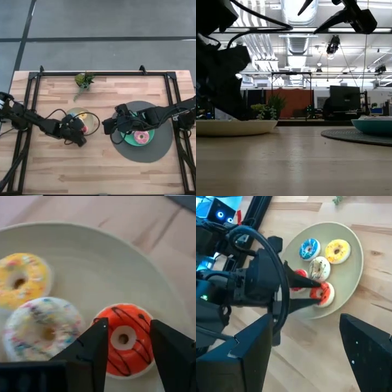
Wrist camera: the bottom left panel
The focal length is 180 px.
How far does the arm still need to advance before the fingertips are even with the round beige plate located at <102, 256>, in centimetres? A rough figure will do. roughly 6 centimetres
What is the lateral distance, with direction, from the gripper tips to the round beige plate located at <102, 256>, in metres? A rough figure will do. left: 0.02 metres
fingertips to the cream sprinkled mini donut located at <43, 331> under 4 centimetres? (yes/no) no
